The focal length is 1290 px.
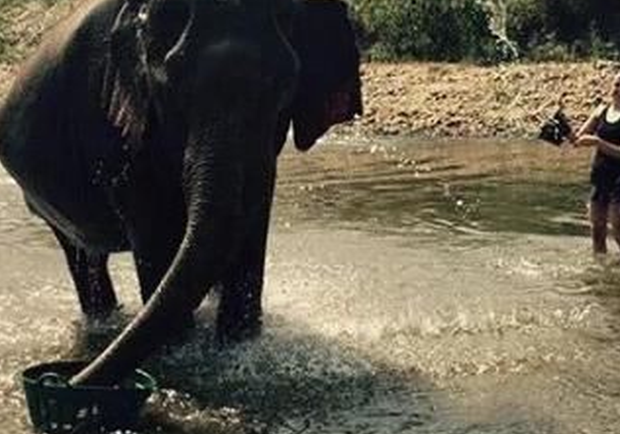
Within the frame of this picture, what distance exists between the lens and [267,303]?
10.3m

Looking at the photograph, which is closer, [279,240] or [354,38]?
[354,38]

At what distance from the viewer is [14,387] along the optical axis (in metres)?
8.10

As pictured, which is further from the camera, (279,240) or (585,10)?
(585,10)

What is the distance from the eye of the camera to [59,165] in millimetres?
9147

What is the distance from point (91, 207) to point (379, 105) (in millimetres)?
20014

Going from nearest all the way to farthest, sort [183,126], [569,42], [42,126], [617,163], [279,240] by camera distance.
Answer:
[183,126], [42,126], [617,163], [279,240], [569,42]

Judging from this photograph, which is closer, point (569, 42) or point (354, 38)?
point (354, 38)

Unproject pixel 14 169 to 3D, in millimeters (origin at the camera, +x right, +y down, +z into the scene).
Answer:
(-2176, -355, 9796)

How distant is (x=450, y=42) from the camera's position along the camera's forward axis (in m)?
32.8

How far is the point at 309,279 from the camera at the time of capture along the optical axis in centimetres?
1143

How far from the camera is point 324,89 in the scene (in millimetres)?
8268

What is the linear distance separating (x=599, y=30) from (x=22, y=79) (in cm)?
2809

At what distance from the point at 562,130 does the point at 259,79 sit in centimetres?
484

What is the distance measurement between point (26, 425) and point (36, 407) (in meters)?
0.47

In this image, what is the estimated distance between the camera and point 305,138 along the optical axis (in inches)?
329

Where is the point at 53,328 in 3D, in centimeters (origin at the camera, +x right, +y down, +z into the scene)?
(-189, 82, 985)

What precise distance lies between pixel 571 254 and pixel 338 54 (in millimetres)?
4776

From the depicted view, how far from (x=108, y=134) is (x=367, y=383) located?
233 centimetres

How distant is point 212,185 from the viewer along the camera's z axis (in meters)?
7.08

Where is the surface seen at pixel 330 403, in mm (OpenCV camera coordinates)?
(124, 1081, 7593)

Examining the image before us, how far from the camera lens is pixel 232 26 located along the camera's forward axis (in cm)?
740

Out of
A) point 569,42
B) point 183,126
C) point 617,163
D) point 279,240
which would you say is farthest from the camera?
point 569,42
